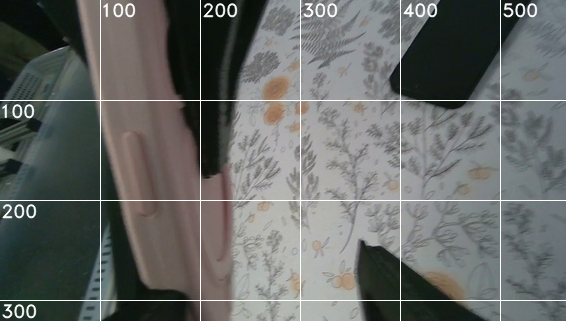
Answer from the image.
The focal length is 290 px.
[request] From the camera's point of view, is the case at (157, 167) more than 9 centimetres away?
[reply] No
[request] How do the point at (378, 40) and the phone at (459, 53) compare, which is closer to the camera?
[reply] The phone at (459, 53)
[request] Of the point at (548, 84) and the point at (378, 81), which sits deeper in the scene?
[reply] The point at (378, 81)
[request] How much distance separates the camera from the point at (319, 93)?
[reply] 34.5 centimetres
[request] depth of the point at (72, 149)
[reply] 57.2 centimetres
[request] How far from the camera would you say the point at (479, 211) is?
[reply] 22.0 centimetres
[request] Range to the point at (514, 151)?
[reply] 22.6 centimetres
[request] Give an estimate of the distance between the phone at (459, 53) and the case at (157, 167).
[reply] 30.5 centimetres
